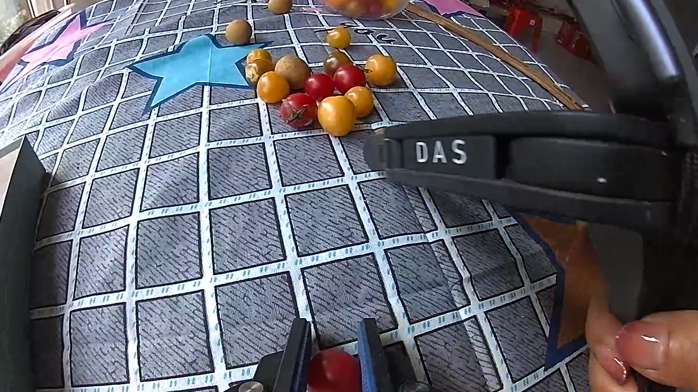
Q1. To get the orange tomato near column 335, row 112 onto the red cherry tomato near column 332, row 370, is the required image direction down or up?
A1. down

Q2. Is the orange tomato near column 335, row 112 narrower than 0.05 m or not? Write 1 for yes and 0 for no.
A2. 1

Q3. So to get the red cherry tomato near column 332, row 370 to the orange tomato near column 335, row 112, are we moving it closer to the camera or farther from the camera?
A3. farther

